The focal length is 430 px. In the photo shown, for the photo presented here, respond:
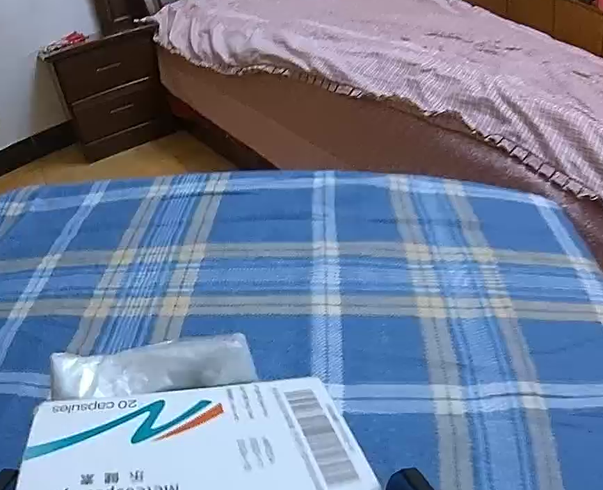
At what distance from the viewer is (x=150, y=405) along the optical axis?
0.107m

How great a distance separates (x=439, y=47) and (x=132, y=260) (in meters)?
1.075

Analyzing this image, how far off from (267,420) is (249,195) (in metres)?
0.167

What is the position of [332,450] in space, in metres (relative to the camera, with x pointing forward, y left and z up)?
(0.100, -0.009, -0.051)

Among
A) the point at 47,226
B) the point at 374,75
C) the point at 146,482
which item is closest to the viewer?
the point at 146,482

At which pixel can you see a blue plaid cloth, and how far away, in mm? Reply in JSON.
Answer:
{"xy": [450, 299], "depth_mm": 187}

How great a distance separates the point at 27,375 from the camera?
0.150m

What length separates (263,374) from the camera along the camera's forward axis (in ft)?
0.506

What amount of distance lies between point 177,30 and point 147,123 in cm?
43.9

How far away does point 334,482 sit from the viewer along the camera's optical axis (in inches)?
3.55

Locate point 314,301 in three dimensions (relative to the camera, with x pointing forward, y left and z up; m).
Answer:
(0.184, -0.006, -0.024)

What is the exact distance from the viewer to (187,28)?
54.24 inches

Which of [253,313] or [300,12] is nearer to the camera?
[253,313]

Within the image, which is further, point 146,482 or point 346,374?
point 346,374

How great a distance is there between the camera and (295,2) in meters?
1.525

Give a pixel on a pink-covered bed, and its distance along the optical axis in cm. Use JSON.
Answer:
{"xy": [485, 70], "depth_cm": 77.5}

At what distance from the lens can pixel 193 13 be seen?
1.448 metres

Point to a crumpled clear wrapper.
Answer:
(151,365)

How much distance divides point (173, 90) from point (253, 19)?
17.44 inches

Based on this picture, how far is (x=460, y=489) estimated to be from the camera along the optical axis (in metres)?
0.117
